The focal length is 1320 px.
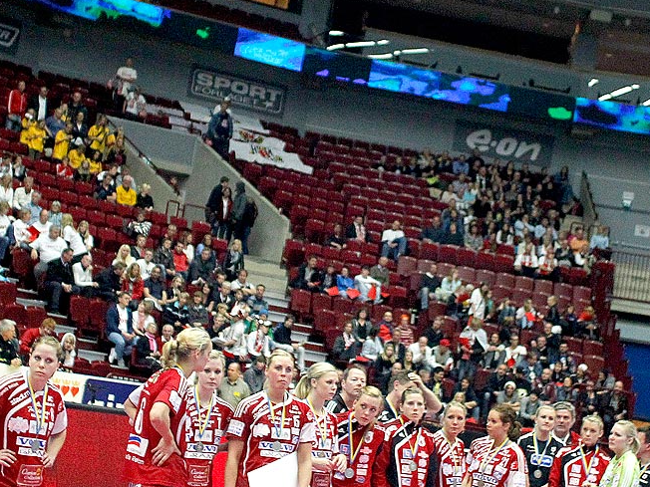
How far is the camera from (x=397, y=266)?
26850mm

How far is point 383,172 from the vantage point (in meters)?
31.7

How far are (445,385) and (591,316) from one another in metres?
5.78

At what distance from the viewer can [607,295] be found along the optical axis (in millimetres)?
29599

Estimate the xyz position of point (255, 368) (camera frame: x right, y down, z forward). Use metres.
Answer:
(-0.99, 1.80, 19.01)

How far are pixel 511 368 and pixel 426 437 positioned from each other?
45.4 ft

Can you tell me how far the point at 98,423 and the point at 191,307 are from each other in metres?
5.97

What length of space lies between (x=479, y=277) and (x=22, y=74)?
35.9 ft

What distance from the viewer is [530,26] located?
3542 centimetres

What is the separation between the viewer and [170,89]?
106 feet

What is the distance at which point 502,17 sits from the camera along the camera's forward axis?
35117mm

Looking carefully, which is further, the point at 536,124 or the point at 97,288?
the point at 536,124

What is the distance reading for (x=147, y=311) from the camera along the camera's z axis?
62.3 feet

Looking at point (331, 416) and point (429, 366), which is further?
point (429, 366)

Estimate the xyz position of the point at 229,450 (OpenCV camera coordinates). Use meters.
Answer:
(-0.56, 1.22, 7.79)

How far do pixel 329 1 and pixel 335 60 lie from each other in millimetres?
2680

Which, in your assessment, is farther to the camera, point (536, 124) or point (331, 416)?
point (536, 124)

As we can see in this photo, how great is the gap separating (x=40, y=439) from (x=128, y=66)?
969 inches

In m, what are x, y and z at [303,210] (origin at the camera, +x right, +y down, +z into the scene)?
(-0.46, -0.72, 28.67)

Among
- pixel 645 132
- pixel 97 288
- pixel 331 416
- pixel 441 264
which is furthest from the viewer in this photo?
pixel 645 132

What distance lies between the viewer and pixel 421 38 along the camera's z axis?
35.1 metres

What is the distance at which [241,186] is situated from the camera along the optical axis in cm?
2738

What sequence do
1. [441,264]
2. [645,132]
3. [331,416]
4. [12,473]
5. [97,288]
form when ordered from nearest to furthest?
[12,473] < [331,416] < [97,288] < [441,264] < [645,132]
